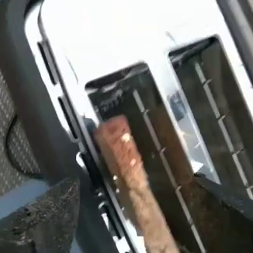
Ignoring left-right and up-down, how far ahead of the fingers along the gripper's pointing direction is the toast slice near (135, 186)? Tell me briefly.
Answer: I'd say 0.005 m.
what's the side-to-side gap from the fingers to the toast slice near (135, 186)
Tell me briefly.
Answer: 0.002 m to the right.
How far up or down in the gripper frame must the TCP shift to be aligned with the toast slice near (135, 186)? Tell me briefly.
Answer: Shift 0.005 m down to line up.
